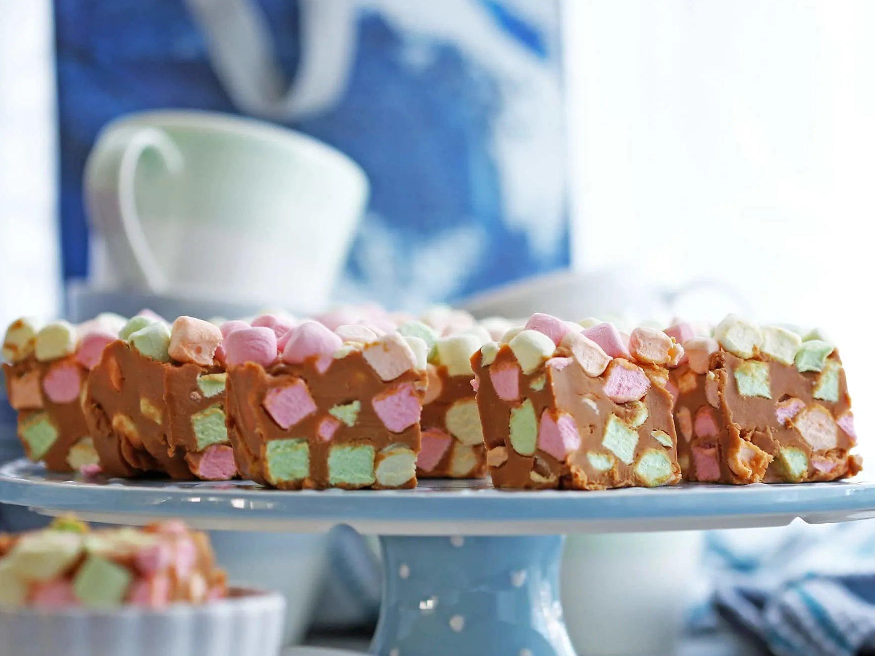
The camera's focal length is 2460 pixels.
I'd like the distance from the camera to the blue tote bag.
Around 124.9 centimetres.

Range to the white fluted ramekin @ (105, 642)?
Roughly 58.7 centimetres.

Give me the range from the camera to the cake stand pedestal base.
I'd say 82.5 centimetres.

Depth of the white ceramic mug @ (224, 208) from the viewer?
It's 105.0 centimetres away.

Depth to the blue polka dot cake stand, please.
I'd estimate 83.1 centimetres.

